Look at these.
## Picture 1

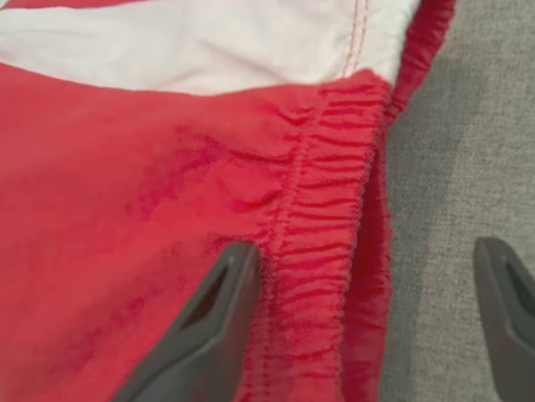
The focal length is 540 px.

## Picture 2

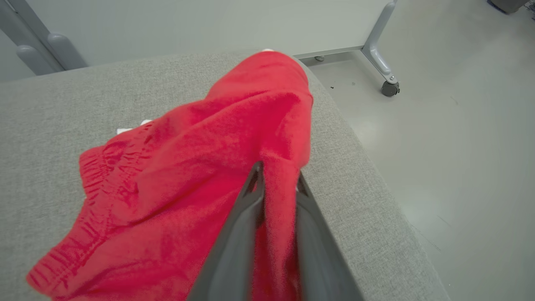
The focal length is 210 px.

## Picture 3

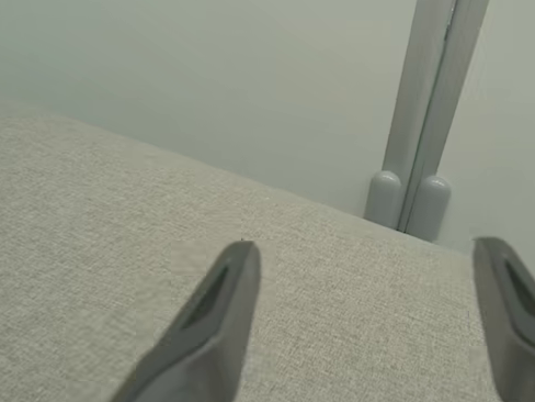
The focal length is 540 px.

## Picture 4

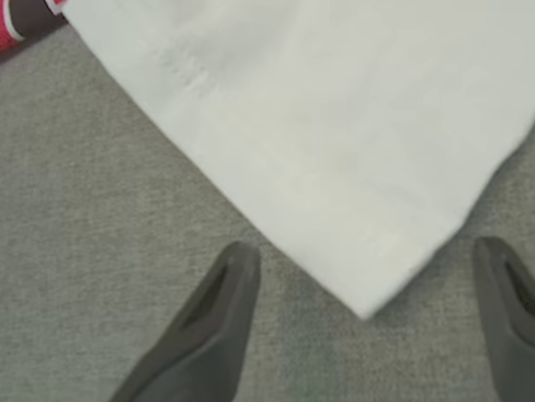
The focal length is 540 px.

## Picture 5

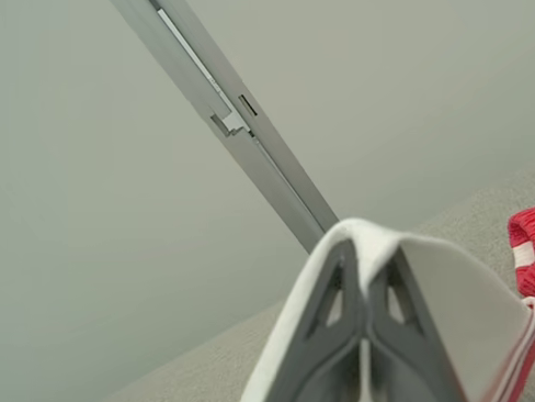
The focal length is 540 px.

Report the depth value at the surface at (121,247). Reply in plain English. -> The surface at (121,247) sits 83.1 cm from the camera.
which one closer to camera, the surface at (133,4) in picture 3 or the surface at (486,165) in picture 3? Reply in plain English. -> Of the surface at (133,4) in picture 3 and the surface at (486,165) in picture 3, the lower depth value goes to the surface at (486,165) in picture 3.
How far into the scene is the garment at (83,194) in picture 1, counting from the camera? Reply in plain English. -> The camera sees the garment at (83,194) in picture 1 at a depth of 15.6 cm.
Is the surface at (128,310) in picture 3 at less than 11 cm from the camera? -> no
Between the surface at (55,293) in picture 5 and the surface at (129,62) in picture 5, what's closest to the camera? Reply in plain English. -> Weighing the surface at (55,293) in picture 5 against the surface at (129,62) in picture 5 for camera distance, the nearer is the surface at (129,62) in picture 5.
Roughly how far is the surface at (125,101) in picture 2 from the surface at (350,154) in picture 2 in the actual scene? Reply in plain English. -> The estimated distance from the surface at (350,154) in picture 2 to the surface at (125,101) in picture 2 is 21.1 cm.
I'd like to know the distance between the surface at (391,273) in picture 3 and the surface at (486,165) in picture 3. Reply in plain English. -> The direct distance between the surface at (391,273) in picture 3 and the surface at (486,165) in picture 3 works out to 34.9 cm.
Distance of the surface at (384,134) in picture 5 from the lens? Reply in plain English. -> Seen from the camera, the surface at (384,134) in picture 5 lies at a depth of 74.0 cm.
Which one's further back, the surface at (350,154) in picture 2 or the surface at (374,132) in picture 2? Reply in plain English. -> Seen from the camera, of the surface at (350,154) in picture 2 and the surface at (374,132) in picture 2 the further one is the surface at (374,132) in picture 2.
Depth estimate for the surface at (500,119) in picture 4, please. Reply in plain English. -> The surface at (500,119) in picture 4 has a depth from the camera of 10.4 cm.
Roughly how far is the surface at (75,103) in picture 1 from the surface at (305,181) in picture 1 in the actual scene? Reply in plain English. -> Straight-line distance, the surface at (75,103) in picture 1 to the surface at (305,181) in picture 1: 9.8 cm.
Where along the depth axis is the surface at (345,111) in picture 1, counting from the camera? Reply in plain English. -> The surface at (345,111) in picture 1 appears at a camera distance of 11.6 cm.
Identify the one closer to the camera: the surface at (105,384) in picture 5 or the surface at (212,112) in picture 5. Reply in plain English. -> In the comparison between the surface at (105,384) in picture 5 and the surface at (212,112) in picture 5, the closer to the camera is the surface at (212,112) in picture 5.
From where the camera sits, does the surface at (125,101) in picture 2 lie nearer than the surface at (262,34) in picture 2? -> yes
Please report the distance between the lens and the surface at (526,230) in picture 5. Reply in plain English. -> The camera is separated from the surface at (526,230) in picture 5 by 29.0 cm.
